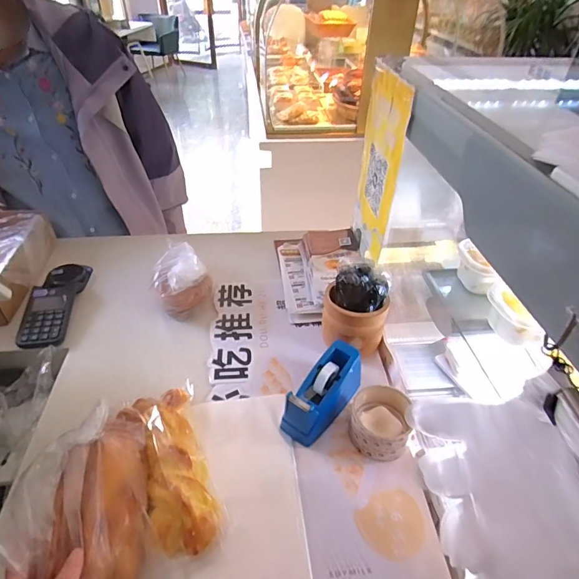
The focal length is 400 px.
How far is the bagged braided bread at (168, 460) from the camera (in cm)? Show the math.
Opposite edges: (152, 398), (197, 554)
True size ≈ 20.3 cm
Size in the image = sqrt((197 - 152)^2 + (554 - 398)^2) = 162 px
Distance = focal length * true size / size in the image = 400 * 20.3 / 162 = 50.1 cm
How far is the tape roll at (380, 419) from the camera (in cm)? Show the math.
Opposite edges: (380, 385), (380, 461)
True size ≈ 10.3 cm
Size in the image = 461 - 385 = 76 px
Distance = focal length * true size / size in the image = 400 * 10.3 / 76 = 54.2 cm
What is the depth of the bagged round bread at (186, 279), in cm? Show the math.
Opposite edges: (163, 254), (198, 307)
True size ≈ 11.6 cm
Size in the image = sqrt((198 - 163)^2 + (307 - 254)^2) = 64 px
Distance = focal length * true size / size in the image = 400 * 11.6 / 64 = 72.5 cm
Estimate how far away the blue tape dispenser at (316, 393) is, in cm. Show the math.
Opposite edges: (359, 352), (286, 435)
True size ≈ 15.4 cm
Size in the image = sqrt((359 - 286)^2 + (435 - 352)^2) = 111 px
Distance = focal length * true size / size in the image = 400 * 15.4 / 111 = 55.5 cm
